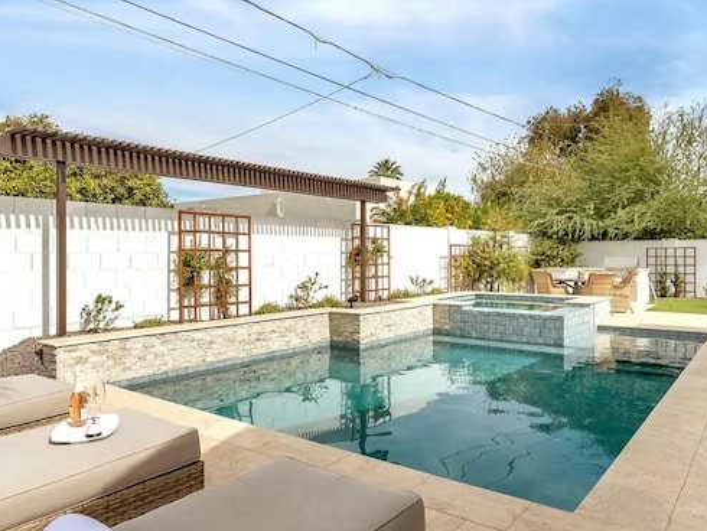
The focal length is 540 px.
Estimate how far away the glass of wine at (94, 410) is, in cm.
340.8
